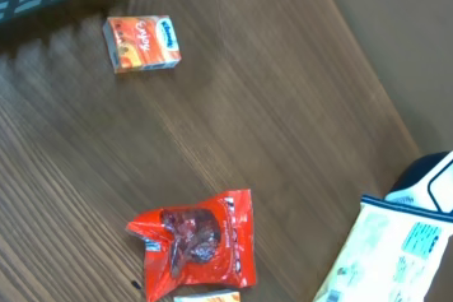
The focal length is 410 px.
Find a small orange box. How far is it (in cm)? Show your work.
Pixel: (140, 36)
Edges: (108, 45), (175, 39)
Apparent size = sqrt((175 - 108)^2 + (45 - 39)^2) = 67 px
Real size: about 7.4 cm
Depth = focal length * real size / apparent size = 410 * 7.4 / 67 = 45.3 cm
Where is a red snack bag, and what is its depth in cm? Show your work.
Pixel: (199, 237)
Edges: (188, 206), (201, 282)
Apparent size = sqrt((201 - 188)^2 + (282 - 206)^2) = 77 px
Real size: about 8.4 cm
Depth = focal length * real size / apparent size = 410 * 8.4 / 77 = 44.7 cm
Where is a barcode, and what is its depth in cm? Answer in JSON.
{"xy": [335, 293], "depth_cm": 54.9}
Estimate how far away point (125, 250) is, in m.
0.433
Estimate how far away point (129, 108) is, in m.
0.450
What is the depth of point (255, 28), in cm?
55.4
